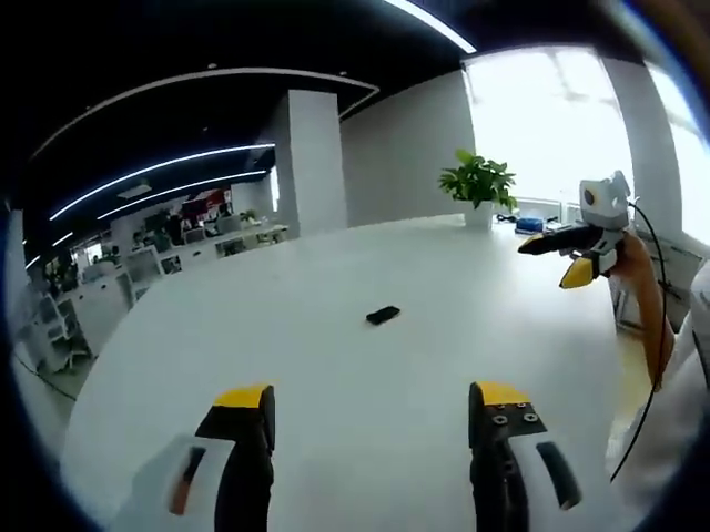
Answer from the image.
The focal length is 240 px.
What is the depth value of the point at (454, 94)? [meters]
1.862m
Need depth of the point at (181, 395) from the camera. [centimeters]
16.6cm
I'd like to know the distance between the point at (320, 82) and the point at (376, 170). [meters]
1.500m
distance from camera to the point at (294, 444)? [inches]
5.2in
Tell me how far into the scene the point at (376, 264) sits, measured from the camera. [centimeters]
55.2cm
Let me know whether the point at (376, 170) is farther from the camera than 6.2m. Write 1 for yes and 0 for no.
0
